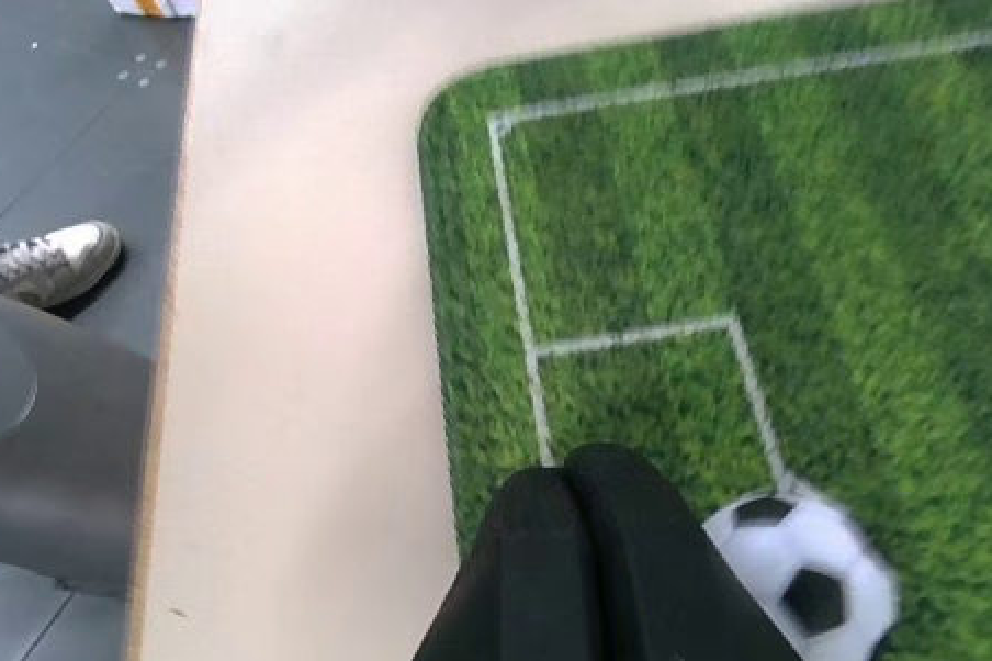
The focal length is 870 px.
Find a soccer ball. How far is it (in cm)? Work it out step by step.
Position in the image: (797, 552)
Opposite edges: (753, 495), (874, 651)
Apparent size = √((874 - 753)² + (651 - 495)²) = 197 px
Actual size ≈ 2.1 cm
Depth = focal length · actual size / apparent size = 870 · 2.1 / 197 = 9.3 cm
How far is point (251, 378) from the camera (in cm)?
13.8
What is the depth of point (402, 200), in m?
0.15
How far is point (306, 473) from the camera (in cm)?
12.9
